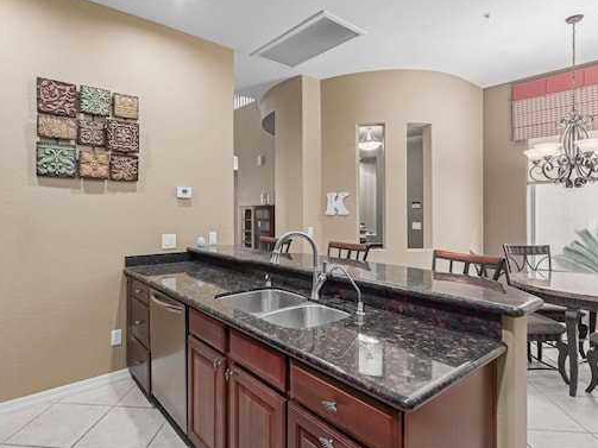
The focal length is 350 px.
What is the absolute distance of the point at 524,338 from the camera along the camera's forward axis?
145 cm

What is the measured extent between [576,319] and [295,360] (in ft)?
8.78

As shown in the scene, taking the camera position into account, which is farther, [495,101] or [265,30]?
[495,101]

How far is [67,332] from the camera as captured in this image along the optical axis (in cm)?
266

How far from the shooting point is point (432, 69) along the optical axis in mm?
4504

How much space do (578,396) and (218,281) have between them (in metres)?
2.86

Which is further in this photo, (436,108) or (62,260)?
(436,108)

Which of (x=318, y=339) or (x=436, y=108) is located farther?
(x=436, y=108)

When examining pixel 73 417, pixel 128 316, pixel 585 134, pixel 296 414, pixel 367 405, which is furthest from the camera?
pixel 585 134

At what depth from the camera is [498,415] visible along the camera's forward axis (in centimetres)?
145

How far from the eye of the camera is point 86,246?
8.94 feet

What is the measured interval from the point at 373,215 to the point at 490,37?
3.78 meters

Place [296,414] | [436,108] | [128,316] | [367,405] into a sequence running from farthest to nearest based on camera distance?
[436,108] > [128,316] > [296,414] > [367,405]

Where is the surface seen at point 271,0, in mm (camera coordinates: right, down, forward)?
(-226, -1811, 2802)

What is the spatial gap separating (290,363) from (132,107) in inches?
99.8

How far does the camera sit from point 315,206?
462 centimetres

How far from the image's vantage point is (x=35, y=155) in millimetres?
2454

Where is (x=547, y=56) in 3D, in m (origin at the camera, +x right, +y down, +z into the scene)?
(2.78, -1.89, 4.09)

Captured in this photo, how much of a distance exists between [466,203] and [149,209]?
410cm

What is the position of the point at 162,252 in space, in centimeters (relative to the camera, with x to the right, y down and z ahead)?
(-124, 26, 315)

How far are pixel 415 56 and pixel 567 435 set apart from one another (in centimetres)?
369

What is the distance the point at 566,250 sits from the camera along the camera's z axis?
182 inches

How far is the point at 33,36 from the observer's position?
2.44 m
